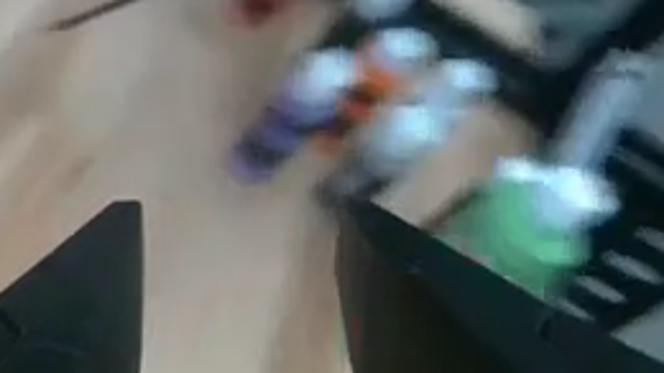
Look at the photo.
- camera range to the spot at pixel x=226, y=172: 53.0 cm
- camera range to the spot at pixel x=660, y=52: 71.3 cm
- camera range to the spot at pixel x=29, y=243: 41.9 cm
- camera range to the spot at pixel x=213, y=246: 49.0 cm
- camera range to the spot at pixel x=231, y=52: 60.2 cm
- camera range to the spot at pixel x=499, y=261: 43.3 cm
